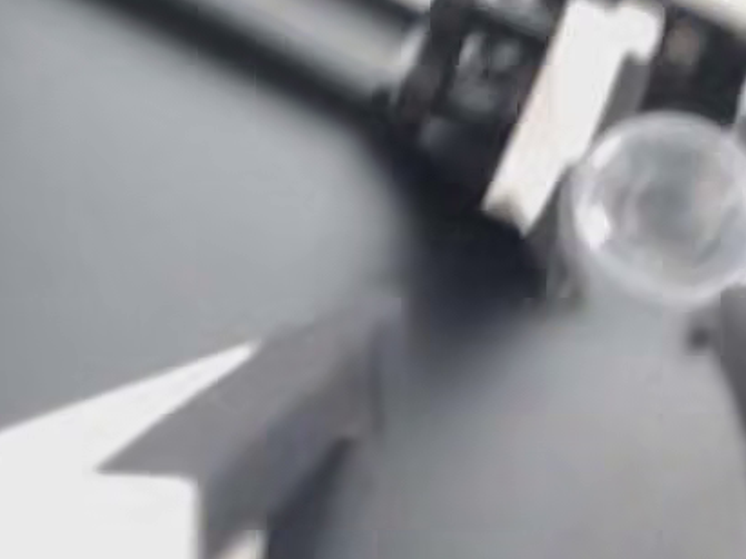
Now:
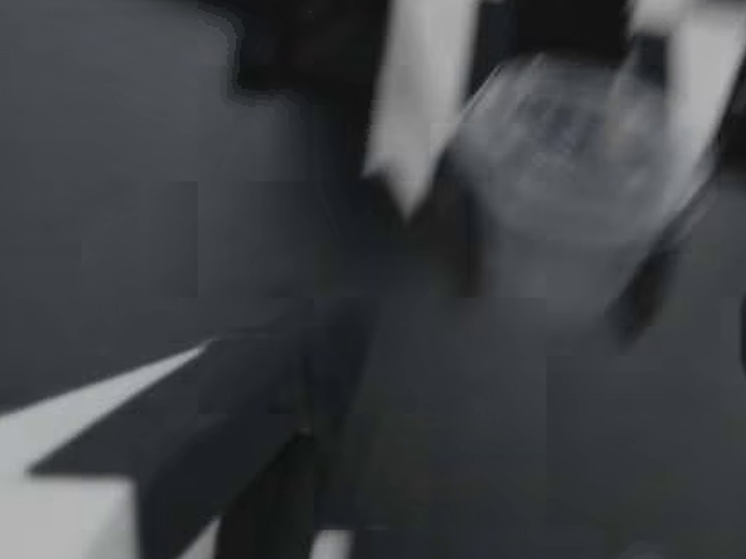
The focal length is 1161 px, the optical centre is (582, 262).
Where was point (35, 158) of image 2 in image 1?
[177, 230]
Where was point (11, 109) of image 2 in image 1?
[161, 186]
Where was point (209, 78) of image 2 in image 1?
[329, 190]
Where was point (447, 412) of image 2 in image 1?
[508, 509]
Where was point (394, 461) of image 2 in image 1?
[458, 543]
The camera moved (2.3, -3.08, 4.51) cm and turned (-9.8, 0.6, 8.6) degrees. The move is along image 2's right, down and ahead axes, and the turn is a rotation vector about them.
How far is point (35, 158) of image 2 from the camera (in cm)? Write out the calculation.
Match in image 1: (177, 230)
Lens distortion: small
With the camera's turn undone = (177, 230) rotated by (9.8, -0.6, -8.6) degrees = (142, 92)
Disparity in x = 142 - 35 = 107 px
Pixels from centre = 142 - 582 = -440 px
Depth = (focal length · move right - pixels from centre · move ahead) / disparity = (1161 · 2.3 - (-440) · 4.51) / 107 = (2670.3 - (-1984.4)) / 107 = 4654.7 / 107 = 43.5 cm
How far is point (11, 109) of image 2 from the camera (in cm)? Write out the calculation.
Match in image 1: (161, 186)
Lens distortion: small
With the camera's turn undone = (161, 186) rotated by (9.8, -0.6, -8.6) degrees = (116, 50)
Disparity in x = 116 - 11 = 105 px
Pixels from centre = 116 - 582 = -466 px
Depth = (focal length · move right - pixels from centre · move ahead) / disparity = (1161 · 2.3 - (-466) · 4.51) / 105 = (2670.3 - (-2101.66)) / 105 = 4771.96 / 105 = 45.4 cm
